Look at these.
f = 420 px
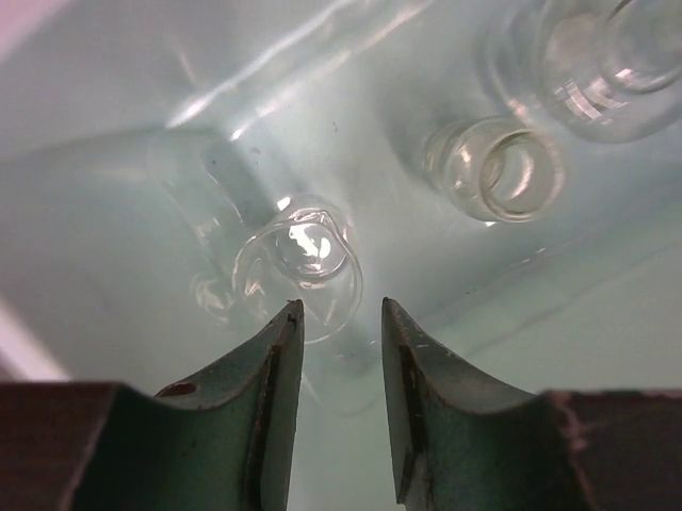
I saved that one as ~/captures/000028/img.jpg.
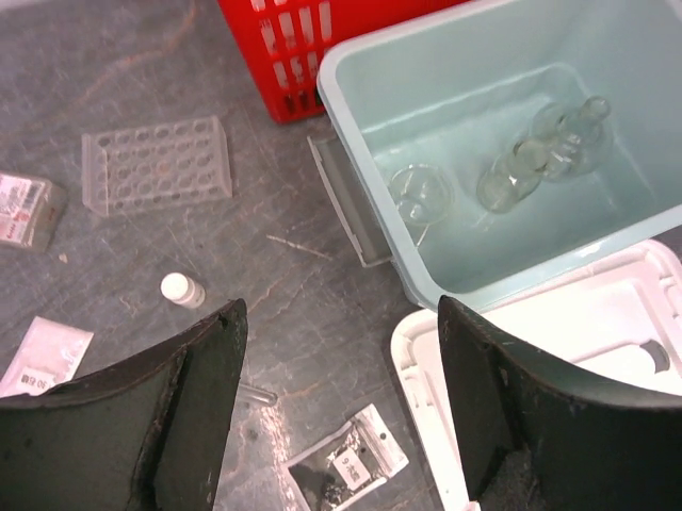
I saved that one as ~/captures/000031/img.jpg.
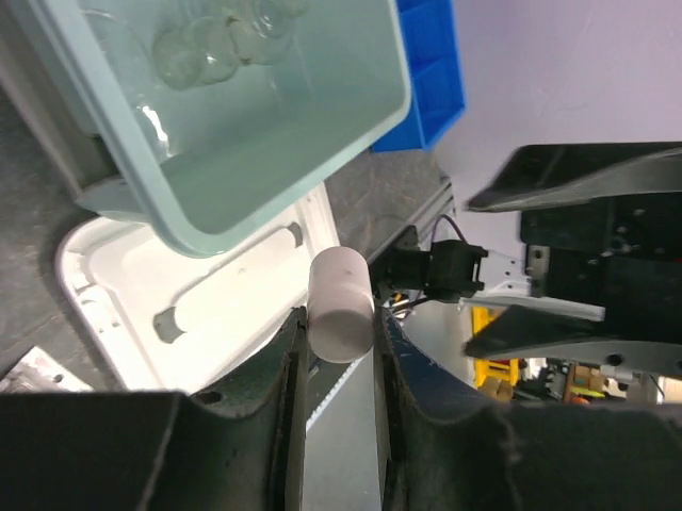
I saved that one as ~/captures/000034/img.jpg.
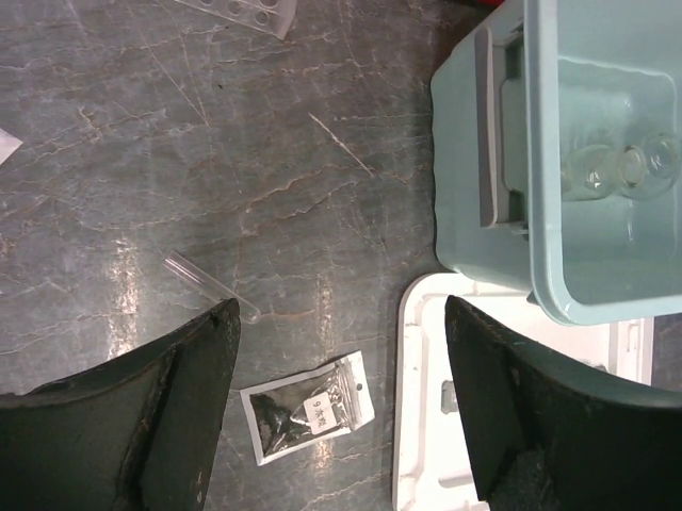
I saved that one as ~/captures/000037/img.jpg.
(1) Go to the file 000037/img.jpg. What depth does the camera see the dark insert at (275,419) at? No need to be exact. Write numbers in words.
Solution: Thirty-one centimetres.
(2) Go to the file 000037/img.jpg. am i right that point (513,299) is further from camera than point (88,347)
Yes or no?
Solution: Yes.
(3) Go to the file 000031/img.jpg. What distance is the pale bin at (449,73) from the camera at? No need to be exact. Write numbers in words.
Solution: Thirty-seven centimetres.
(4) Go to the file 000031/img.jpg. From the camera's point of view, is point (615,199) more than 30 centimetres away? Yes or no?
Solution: Yes.
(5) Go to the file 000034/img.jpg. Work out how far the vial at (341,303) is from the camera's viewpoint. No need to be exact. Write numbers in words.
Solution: Fourteen centimetres.
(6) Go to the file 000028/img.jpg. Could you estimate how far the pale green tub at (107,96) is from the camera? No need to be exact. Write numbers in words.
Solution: Thirteen centimetres.
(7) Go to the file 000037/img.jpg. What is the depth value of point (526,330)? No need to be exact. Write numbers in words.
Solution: Thirty-nine centimetres.
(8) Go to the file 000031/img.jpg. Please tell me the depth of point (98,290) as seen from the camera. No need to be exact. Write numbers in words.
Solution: Forty centimetres.
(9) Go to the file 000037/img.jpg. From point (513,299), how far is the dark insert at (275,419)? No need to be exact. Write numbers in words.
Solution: Twenty-three centimetres.
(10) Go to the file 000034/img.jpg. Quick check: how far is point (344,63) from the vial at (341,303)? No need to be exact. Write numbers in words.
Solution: Thirty-three centimetres.
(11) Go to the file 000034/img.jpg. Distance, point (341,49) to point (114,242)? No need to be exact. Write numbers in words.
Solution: Twenty-six centimetres.
